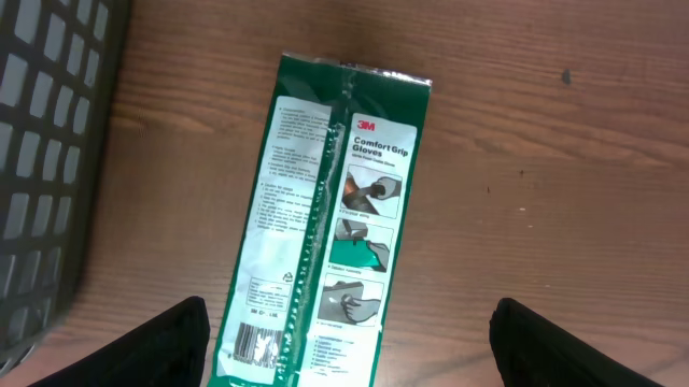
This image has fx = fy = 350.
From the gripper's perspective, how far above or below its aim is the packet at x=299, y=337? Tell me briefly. Target offset 17.1 cm down.
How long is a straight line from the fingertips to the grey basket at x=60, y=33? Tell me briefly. 25.4 cm away.
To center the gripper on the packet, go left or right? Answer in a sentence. Pretty sure it's left.
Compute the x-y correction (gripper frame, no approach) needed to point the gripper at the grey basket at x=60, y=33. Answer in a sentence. Move the gripper 17.9 cm left and 6.7 cm up.
